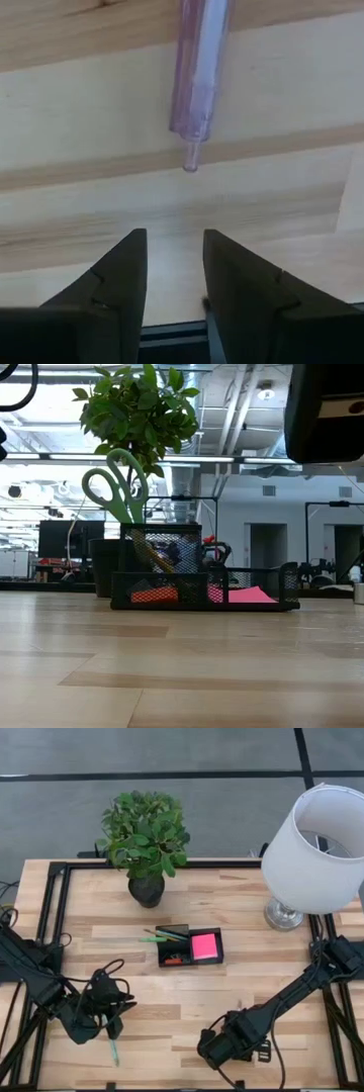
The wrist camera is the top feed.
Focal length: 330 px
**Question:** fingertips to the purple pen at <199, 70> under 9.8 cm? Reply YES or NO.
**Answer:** YES

